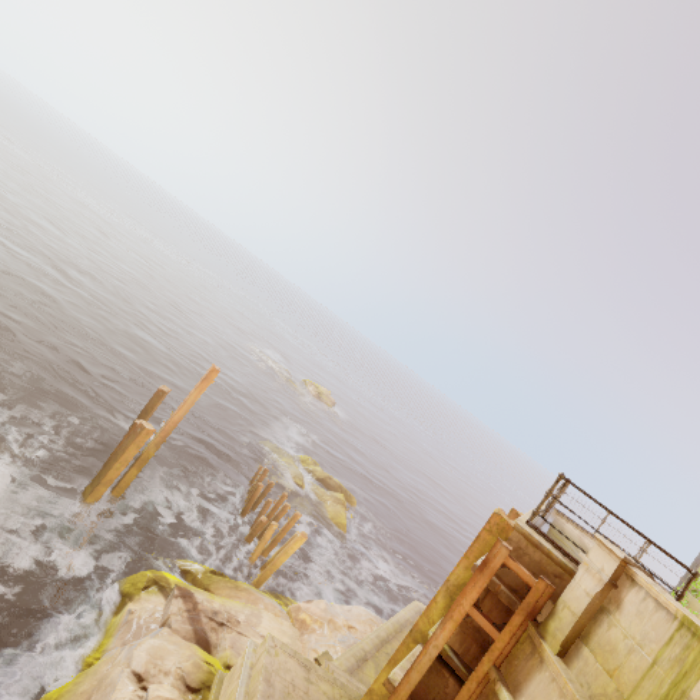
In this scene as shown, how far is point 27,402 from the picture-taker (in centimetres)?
1814

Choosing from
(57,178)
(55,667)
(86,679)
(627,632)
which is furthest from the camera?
(57,178)

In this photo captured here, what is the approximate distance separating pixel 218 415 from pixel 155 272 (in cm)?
3640

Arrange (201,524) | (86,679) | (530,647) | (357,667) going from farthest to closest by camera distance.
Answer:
(201,524) → (357,667) → (86,679) → (530,647)

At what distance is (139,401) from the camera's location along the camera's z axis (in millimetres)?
24495

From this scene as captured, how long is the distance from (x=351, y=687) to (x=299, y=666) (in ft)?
4.34

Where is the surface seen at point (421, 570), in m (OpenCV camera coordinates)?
(4.50, 13.59, 30.04)

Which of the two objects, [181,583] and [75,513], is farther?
[75,513]

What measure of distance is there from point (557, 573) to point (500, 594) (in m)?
0.91

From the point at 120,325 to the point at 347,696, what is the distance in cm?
2935

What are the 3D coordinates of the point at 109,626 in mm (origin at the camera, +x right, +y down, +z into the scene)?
(-5479, 6230, 11232)

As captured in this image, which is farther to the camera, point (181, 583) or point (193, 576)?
point (193, 576)

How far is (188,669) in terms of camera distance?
10.1 m

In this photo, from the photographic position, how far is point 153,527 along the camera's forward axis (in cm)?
1686

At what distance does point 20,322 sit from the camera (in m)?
23.3

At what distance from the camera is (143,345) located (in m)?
32.3

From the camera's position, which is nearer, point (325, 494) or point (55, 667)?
point (55, 667)

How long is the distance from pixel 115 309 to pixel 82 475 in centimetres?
2153

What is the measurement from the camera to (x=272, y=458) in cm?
2736

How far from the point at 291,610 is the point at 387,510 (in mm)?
22400

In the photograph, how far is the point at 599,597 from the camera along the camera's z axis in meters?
6.20

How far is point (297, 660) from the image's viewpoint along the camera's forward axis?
980 centimetres

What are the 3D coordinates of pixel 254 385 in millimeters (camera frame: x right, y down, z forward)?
(-8678, 3054, 42264)
